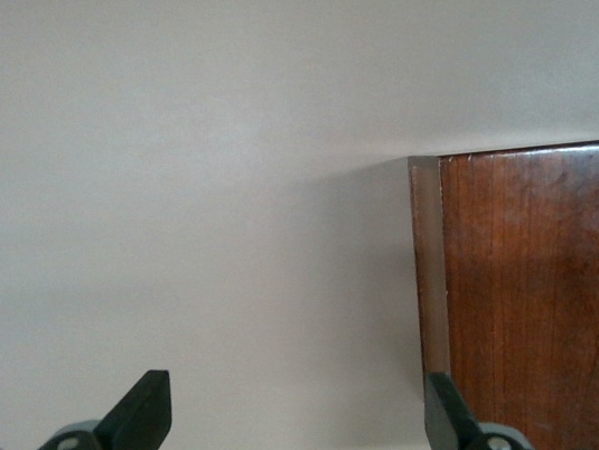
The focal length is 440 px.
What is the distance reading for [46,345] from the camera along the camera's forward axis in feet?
2.16

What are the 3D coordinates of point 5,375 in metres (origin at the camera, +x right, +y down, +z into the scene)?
(-0.445, 0.229, 0.676)

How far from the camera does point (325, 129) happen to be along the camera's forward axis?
0.56 metres

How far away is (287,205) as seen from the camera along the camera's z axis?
581mm

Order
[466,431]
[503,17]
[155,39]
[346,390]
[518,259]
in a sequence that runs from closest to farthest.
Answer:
[466,431]
[518,259]
[503,17]
[155,39]
[346,390]

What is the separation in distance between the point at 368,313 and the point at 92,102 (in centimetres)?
46.8

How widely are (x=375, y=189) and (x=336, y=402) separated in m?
0.31

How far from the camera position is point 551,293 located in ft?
1.13

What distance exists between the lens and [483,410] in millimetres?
366

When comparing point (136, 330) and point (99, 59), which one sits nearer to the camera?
point (99, 59)

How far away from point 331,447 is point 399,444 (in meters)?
0.10

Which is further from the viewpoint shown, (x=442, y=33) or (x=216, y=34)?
(x=216, y=34)

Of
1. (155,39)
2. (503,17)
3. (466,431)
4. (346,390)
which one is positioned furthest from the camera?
(346,390)

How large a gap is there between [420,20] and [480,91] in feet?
0.37

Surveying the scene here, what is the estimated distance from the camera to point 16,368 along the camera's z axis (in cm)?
67.2

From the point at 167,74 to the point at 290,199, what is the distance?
22.8cm

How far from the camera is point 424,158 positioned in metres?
0.42

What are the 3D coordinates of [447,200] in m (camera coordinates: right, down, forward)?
(0.120, -0.019, 0.345)

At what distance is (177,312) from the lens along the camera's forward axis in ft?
2.05

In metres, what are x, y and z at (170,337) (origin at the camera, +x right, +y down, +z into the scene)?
(-0.184, 0.162, 0.632)

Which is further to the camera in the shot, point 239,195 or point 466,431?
point 239,195

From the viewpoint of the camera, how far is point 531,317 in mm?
349

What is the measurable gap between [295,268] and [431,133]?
0.822 ft
